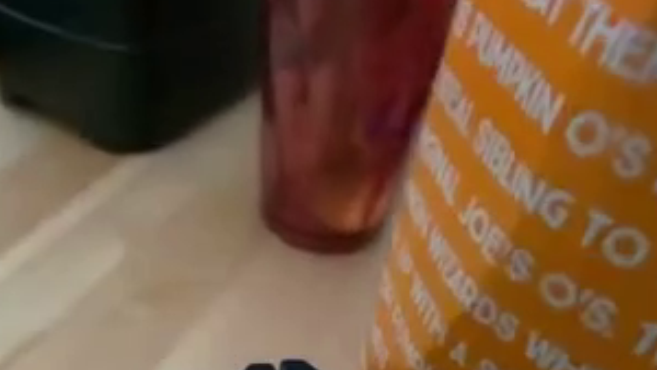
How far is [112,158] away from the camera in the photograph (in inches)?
15.06

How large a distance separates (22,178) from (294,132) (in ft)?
0.499

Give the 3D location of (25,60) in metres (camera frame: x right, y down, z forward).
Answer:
(-0.168, -0.070, 0.379)

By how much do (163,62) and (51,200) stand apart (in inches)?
3.69

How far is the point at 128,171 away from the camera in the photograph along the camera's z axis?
0.375m

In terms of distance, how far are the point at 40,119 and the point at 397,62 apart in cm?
22.5

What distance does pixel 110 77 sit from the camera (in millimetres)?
358

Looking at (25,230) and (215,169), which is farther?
(215,169)

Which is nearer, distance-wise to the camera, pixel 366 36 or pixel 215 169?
pixel 366 36

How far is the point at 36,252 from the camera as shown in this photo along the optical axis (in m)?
0.310

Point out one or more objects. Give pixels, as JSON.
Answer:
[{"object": "box", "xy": [638, 193]}]

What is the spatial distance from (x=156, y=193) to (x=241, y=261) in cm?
6.7

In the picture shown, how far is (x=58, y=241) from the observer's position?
12.54 inches

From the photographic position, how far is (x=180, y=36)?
1.249 ft

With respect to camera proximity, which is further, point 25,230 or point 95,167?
point 95,167

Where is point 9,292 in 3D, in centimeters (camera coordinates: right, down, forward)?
(-13.8, 4.6, 28.7)

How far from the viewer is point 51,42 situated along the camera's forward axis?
1.191 ft

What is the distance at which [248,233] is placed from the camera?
0.348 meters
